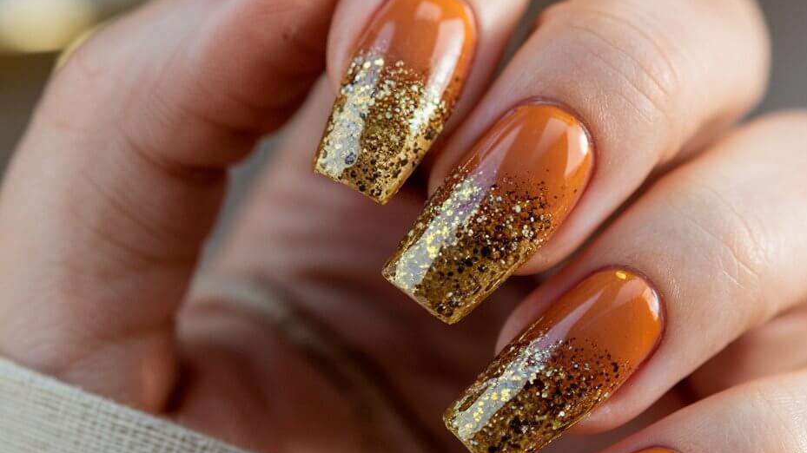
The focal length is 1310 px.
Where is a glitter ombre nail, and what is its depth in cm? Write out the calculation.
Pixel: (493, 210)
Endpoints: (415, 299), (573, 118)
Apparent span = sqrt((573 - 415)**2 + (299 - 118)**2) = 240 px
True span ~ 2.5 cm
Distance = focal length * true span / apparent span = 1310 * 2.5 / 240 = 13.6 cm
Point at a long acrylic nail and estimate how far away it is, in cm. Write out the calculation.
Pixel: (558, 370)
Endpoints: (468, 448), (650, 285)
Apparent span = sqrt((650 - 468)**2 + (448 - 285)**2) = 244 px
True span ~ 2.5 cm
Distance = focal length * true span / apparent span = 1310 * 2.5 / 244 = 13.4 cm
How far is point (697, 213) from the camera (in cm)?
14.4
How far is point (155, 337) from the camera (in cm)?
17.2
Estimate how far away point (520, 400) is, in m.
0.134
